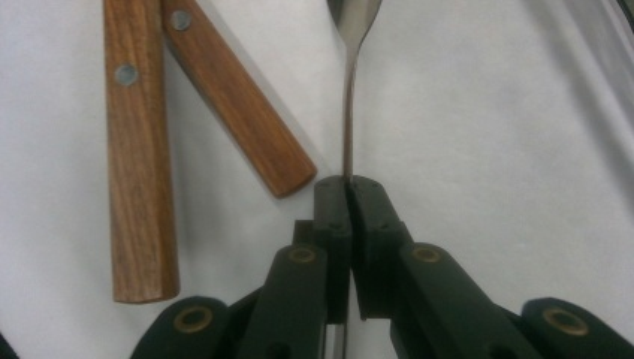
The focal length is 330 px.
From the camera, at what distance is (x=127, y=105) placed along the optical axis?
3.38 inches

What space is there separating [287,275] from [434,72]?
0.283ft

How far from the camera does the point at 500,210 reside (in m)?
0.114

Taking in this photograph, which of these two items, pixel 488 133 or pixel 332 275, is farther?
pixel 488 133

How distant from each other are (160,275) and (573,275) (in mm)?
138

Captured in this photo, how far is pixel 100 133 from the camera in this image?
4.28 inches

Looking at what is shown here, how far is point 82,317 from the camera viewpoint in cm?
11.3

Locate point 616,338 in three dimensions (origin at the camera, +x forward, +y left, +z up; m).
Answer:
(0.050, -0.046, -0.024)

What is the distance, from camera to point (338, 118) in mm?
111

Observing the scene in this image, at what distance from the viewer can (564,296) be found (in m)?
0.116

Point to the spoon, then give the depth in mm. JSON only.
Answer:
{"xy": [352, 77], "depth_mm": 109}

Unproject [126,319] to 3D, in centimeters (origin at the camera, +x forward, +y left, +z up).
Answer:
(11.3, 6.7, -4.9)

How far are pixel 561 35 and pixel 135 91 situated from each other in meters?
0.137

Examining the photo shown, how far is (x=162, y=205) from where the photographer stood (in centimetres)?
8.7

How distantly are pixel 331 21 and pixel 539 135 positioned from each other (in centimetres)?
8.2

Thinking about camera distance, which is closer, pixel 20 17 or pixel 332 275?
pixel 332 275

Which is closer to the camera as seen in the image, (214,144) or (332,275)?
(332,275)

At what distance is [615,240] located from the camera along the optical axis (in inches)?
4.54
